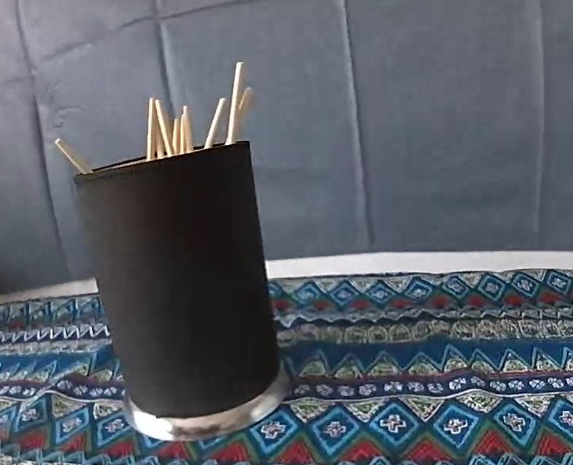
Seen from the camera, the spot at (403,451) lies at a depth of 23cm.
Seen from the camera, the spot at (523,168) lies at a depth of 49cm.
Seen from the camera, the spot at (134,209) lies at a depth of 24cm.
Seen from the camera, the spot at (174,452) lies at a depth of 25cm.
